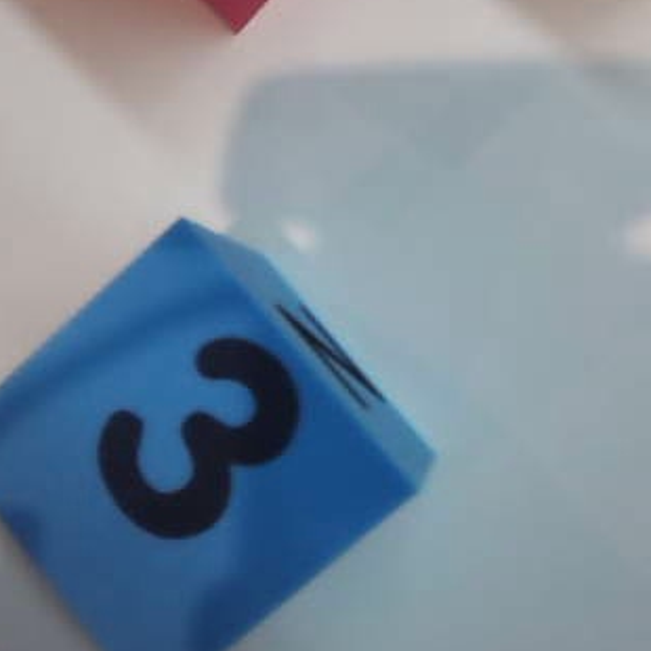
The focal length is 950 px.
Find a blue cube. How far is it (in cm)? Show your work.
Location: (185, 460)
Edge pixels: (71, 318), (297, 589)
Apparent size = √((297 - 71)² + (589 - 318)²) = 353 px
Actual size ≈ 5.0 cm
Depth = focal length · actual size / apparent size = 950 · 5.0 / 353 = 13.5 cm
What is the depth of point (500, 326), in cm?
17.3
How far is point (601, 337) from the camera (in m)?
0.169
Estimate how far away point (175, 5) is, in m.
0.187
